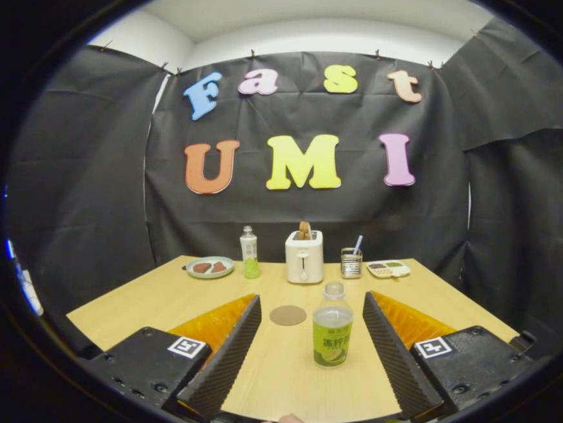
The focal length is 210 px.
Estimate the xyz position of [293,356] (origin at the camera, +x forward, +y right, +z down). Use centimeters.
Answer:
(30.9, 0.7, 32.2)

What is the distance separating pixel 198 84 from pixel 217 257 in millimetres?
1192

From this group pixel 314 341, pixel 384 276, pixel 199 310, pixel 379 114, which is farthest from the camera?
pixel 379 114

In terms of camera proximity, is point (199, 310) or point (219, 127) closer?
point (199, 310)

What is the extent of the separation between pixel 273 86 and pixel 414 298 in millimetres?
1283

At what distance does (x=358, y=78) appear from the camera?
2.954 feet

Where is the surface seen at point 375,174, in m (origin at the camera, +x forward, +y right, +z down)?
(0.878, 0.430, -0.202)

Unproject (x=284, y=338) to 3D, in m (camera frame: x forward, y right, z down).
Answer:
(0.375, -0.006, 0.316)

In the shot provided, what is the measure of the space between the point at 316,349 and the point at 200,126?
47.58 inches

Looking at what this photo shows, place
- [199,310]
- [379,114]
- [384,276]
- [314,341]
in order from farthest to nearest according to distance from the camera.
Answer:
[379,114] > [384,276] > [199,310] > [314,341]

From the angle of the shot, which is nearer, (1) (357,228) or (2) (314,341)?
(2) (314,341)

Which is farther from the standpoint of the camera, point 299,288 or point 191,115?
point 191,115

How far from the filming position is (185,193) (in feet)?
3.324

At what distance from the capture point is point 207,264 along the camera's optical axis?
0.819 metres

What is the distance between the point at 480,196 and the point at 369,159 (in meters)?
0.634

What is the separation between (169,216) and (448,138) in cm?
158.3

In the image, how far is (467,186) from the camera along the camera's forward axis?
751 millimetres

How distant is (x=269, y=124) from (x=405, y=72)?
943 mm

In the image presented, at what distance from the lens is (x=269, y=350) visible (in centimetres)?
32.9

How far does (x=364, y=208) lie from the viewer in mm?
884

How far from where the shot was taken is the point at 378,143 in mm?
882

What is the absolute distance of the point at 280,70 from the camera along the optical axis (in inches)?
38.05

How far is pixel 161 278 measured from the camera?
2.219 ft
